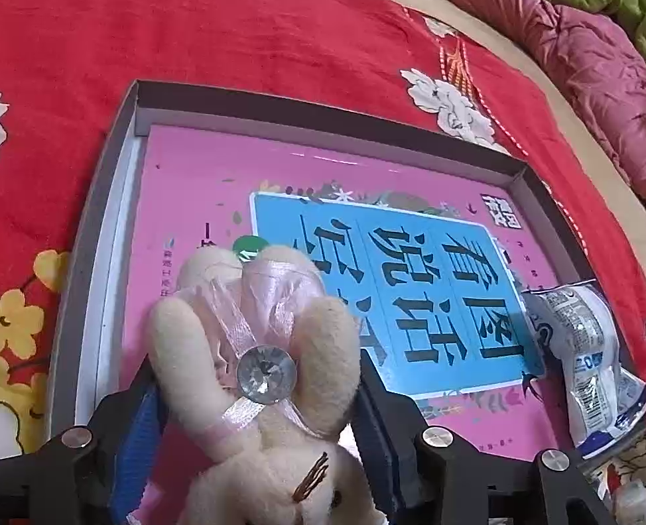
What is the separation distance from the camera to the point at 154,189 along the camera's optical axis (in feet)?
0.615

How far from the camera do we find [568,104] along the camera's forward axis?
0.705 meters

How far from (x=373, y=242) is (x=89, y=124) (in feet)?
0.558

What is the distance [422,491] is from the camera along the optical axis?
0.070m

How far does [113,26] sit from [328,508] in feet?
1.085

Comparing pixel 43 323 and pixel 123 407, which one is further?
pixel 43 323

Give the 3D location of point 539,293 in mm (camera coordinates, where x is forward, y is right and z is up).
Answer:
(215, 127, -19)

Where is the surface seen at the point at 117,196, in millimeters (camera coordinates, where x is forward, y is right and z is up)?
(168, -93, 30)

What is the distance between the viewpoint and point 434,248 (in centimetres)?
23.9

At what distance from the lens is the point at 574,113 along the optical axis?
2.243ft

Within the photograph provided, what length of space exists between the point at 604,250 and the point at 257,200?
14.00 inches

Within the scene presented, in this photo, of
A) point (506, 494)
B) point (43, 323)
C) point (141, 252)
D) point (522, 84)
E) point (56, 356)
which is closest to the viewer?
point (506, 494)

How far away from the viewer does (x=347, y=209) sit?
0.754 ft

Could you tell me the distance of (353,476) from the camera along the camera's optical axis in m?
0.090

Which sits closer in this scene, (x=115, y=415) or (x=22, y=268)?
(x=115, y=415)

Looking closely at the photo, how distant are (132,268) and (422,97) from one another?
0.303m

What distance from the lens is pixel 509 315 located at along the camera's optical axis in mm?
230

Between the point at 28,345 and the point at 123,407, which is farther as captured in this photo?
the point at 28,345

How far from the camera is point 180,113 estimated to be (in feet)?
0.700

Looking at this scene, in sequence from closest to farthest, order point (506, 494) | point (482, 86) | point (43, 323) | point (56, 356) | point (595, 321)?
point (506, 494) → point (56, 356) → point (43, 323) → point (595, 321) → point (482, 86)

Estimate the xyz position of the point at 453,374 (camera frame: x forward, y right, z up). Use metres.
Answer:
(0.189, 0.065, -0.054)

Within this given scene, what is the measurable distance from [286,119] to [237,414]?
0.189 metres

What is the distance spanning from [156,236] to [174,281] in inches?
1.00
